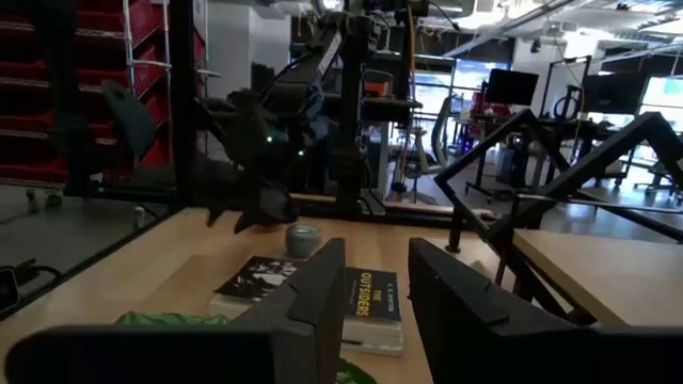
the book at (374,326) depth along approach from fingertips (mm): 198
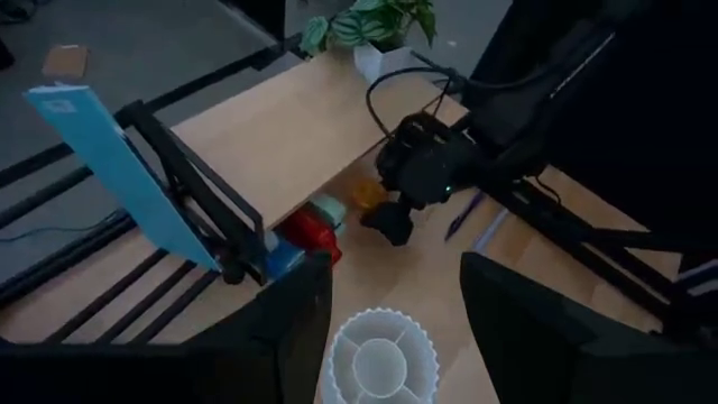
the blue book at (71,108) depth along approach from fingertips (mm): 227
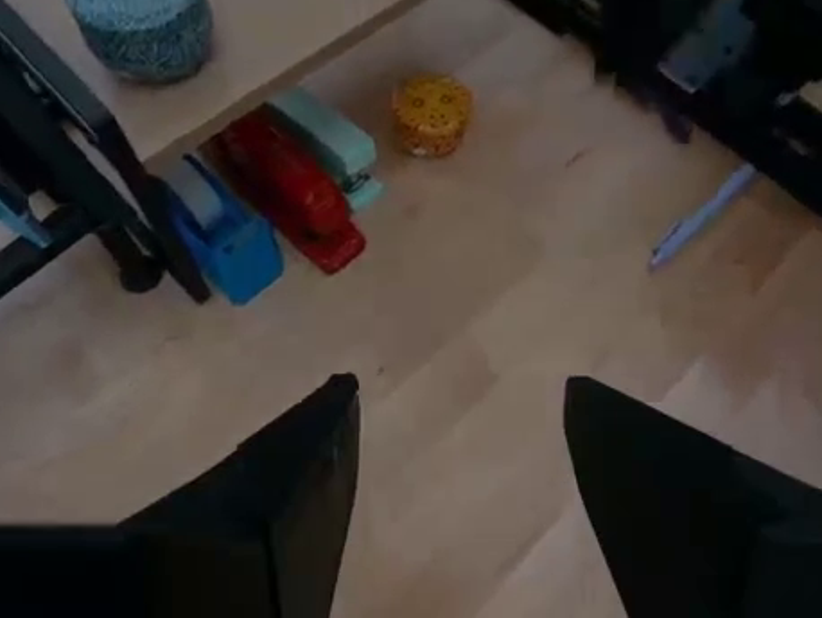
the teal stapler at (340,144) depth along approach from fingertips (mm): 329
